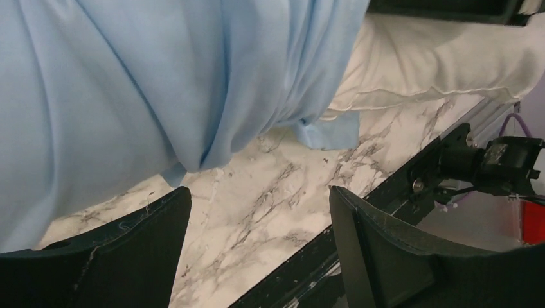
> What's the z-distance of pixel 98,107 from the camera?
12.6 centimeters
> pixel 305,115 or pixel 134,244 nearer to camera
Pixel 134,244
> How far is pixel 54,278 from where the picture was taken?
5.4 centimeters
> If I'm looking through this camera, how far away is pixel 365,135?
41.4 centimeters
> Which one is more distant from the lens: pixel 173,212 or pixel 427,25?
Pixel 427,25
